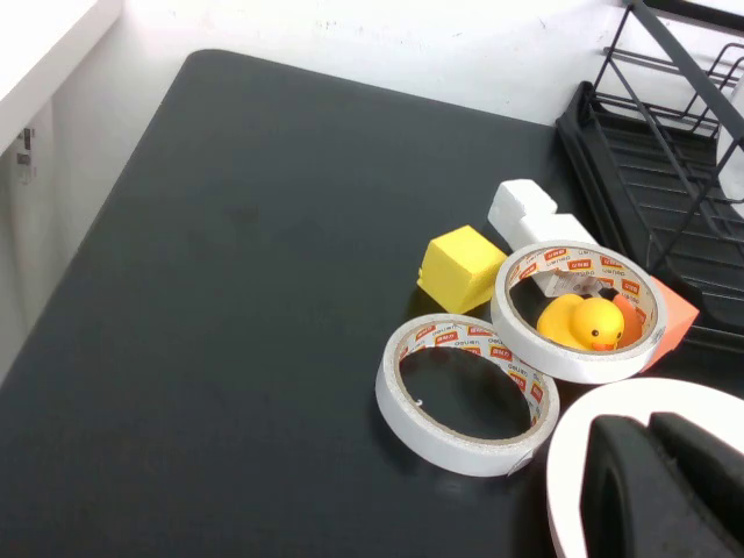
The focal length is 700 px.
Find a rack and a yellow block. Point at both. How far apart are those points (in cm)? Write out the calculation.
Rack: pixel (642, 156), depth ≈ 64.1 cm
Yellow block: pixel (460, 264), depth ≈ 40.7 cm
Gap in the image plane ≈ 22.1 cm
Depth gap = 64.1 − 40.7 = 23.4 cm
Straight-line distance = √(gap in the image plane² + depth gap²) = √(22.1² + 23.4²) = 32.2 cm
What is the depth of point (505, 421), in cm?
37.3
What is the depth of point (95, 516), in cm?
28.6
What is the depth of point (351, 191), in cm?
51.2
